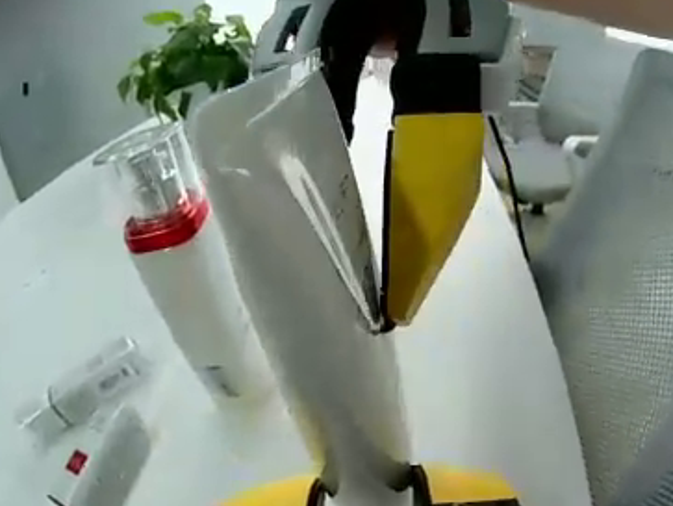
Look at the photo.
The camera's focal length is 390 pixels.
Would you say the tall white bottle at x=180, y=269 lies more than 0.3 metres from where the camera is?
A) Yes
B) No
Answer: B)
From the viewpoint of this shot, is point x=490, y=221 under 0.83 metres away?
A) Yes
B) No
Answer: A)
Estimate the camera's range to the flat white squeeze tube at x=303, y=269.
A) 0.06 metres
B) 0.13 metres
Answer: A)
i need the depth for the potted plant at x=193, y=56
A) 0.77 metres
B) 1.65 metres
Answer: A)
